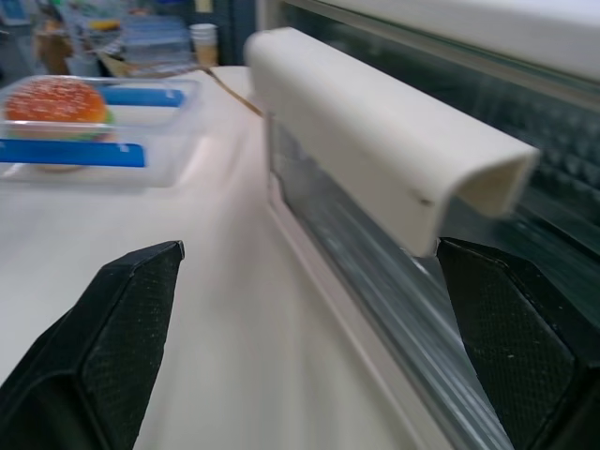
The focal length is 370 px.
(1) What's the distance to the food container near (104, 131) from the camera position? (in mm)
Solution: 323 mm
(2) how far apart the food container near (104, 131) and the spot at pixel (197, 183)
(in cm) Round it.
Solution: 9 cm
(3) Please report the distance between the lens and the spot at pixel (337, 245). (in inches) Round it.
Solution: 10 in
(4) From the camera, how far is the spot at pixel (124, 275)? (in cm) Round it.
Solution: 7 cm
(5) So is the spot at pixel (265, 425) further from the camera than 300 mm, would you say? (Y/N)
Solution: N
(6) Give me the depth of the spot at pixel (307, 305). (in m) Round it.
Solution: 0.25 m
